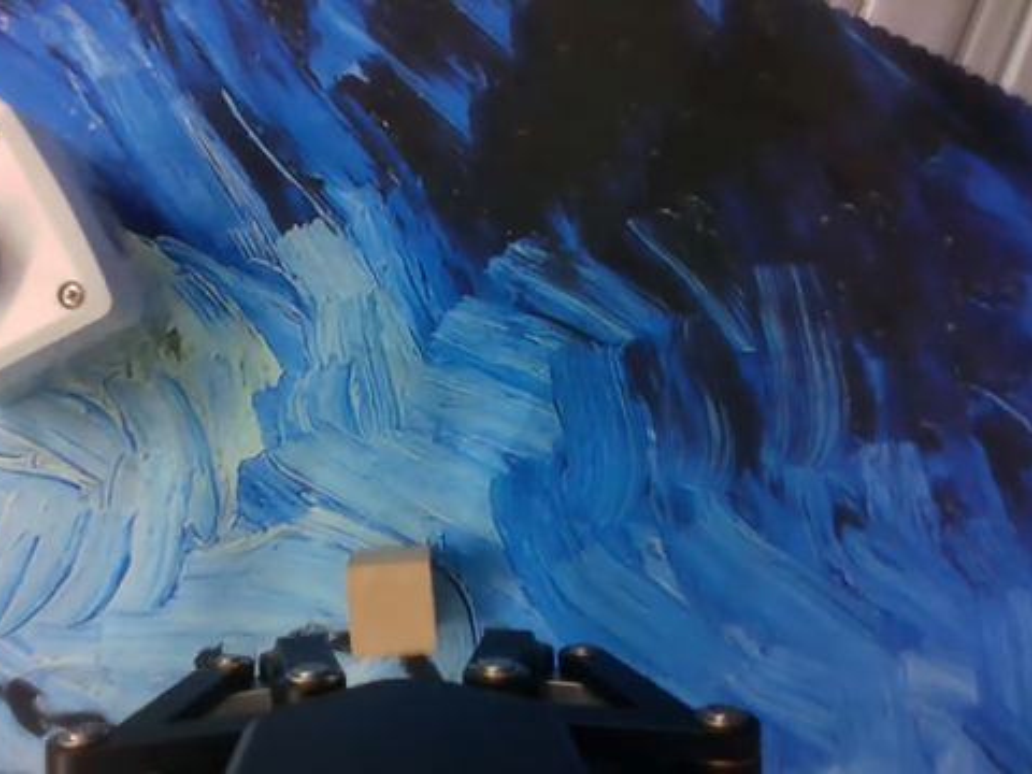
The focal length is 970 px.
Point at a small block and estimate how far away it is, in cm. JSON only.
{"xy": [394, 624], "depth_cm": 31.9}
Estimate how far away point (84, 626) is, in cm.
34.4
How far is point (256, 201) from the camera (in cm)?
34.6
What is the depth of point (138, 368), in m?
0.34
